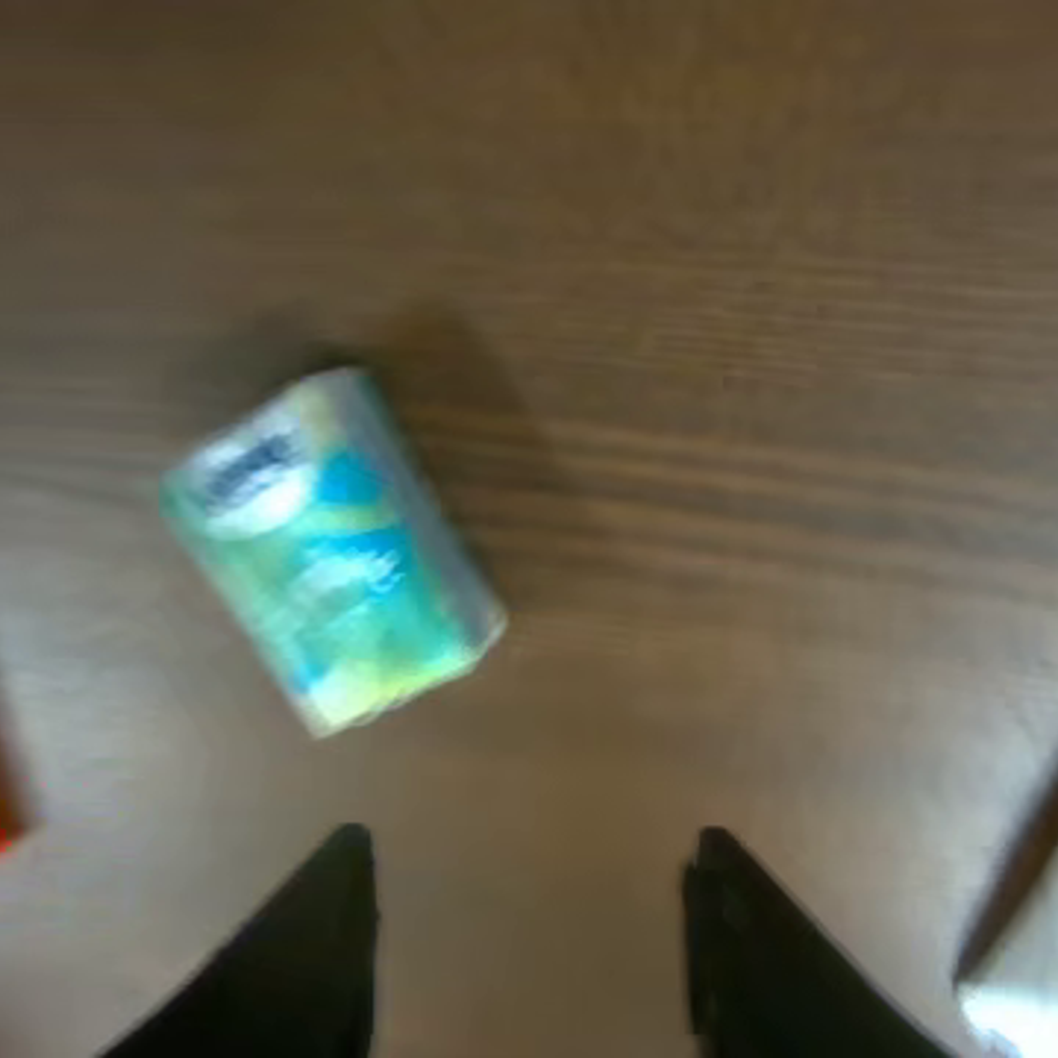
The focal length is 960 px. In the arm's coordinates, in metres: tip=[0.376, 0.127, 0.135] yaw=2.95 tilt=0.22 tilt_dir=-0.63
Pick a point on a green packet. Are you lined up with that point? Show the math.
Green packet: at (304, 515)
Spot straight below the gripper: (649, 484)
Gap right in the picture ≈ -0.073 m
Gap up in the picture ≈ -0.003 m
Picture right, in the arm's axes = (cos(yaw), sin(yaw)) = (cos(2.95), sin(2.95)) = (-0.982, 0.190)
Picture up, in the arm's axes = (-sin(yaw), cos(yaw)) = (-0.190, -0.982)
Move = gap right × picture right + gap up × picture up = -0.073 × (-0.982, 0.190) + (-0.003) × (-0.190, -0.982) = (0.072, -0.011) m
Target = tip + move = (0.376, 0.127) + (0.072, -0.011) = (0.448, 0.116) m
Distance to move = √(0.072² + (-0.011)²) = 0.073 m
Lined up (within 0.02 m)? 0.073 ≥ 0.02, so no
